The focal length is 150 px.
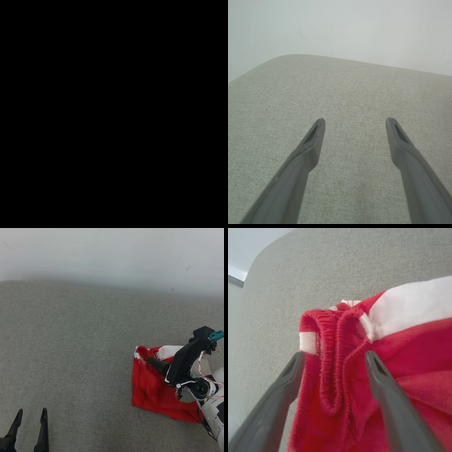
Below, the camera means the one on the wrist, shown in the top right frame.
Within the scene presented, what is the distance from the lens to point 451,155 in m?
0.19

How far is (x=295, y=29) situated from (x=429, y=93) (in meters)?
0.57

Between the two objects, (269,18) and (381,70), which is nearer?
(381,70)

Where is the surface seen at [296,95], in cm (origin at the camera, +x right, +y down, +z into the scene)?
(-7.9, -3.1, 28.9)

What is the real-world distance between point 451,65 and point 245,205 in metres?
0.75

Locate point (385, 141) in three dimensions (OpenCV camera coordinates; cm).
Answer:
(6.5, 4.2, 20.9)

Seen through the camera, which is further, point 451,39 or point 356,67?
point 451,39

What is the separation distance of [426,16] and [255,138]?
63.9cm

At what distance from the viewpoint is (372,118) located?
24.1 centimetres

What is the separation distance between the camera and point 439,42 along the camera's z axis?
0.54m

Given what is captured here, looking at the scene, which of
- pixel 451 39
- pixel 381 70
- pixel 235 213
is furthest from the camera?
pixel 451 39

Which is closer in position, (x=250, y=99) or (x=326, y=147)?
(x=326, y=147)

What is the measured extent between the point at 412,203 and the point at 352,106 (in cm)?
20.8

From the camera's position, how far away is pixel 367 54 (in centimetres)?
62.8

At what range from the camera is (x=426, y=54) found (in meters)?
0.58

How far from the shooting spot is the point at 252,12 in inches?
24.45

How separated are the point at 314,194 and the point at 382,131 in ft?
0.41

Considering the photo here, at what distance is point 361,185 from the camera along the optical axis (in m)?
0.17

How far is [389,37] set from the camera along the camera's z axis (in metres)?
0.58

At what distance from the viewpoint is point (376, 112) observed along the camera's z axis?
0.827 ft

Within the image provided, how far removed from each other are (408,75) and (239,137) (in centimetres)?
38.8

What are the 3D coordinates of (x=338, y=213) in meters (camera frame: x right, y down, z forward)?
(-0.002, 0.102, 0.146)

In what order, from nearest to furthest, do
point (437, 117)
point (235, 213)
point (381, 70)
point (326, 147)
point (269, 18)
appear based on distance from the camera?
point (235, 213), point (326, 147), point (437, 117), point (381, 70), point (269, 18)
